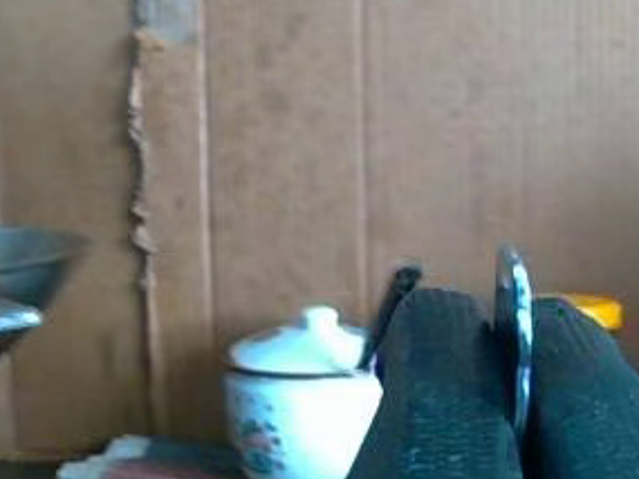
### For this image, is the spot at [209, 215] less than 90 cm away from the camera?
yes

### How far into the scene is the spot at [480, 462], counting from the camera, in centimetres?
6.5 cm

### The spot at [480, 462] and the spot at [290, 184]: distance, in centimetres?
55.9 cm

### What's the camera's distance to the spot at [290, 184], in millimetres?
621 mm

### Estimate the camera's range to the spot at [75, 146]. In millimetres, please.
668 mm

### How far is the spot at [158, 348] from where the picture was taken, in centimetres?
65.4 cm

